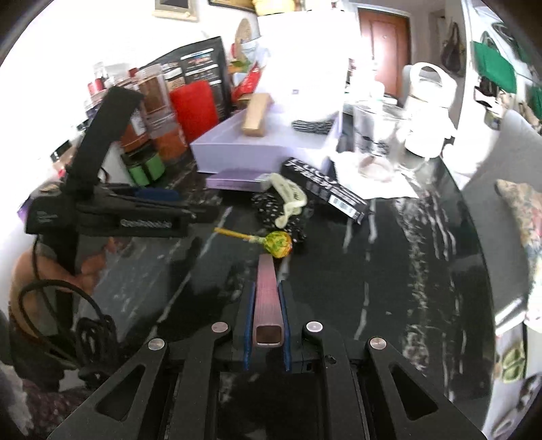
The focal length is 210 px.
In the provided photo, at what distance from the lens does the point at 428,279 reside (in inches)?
6.50

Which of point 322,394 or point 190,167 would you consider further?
point 190,167

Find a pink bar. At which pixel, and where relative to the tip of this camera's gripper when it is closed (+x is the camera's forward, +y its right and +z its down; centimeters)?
(266, 298), offset (-2.5, -0.1, -0.2)

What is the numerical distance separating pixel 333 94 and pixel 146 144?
1.318 feet

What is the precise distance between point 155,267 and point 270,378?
18.0 centimetres

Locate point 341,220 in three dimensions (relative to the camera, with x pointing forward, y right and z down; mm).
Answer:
(236, 89, -13)

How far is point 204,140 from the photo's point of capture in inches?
13.52

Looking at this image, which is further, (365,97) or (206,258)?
(365,97)

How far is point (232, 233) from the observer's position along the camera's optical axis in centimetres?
24.2

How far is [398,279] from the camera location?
0.174 metres

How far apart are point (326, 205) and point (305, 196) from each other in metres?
0.039

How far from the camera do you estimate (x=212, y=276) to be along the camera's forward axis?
0.208m

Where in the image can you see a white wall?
(101, 34)

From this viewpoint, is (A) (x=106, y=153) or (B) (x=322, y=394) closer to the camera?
(B) (x=322, y=394)

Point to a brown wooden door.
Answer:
(382, 50)

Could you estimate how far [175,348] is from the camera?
0.066 m

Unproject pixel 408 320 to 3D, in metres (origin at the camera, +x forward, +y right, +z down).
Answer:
(0.144, 0.129, 0.082)

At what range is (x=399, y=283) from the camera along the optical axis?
170mm

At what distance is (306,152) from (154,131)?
0.310m

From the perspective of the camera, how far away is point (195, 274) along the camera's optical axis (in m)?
0.213
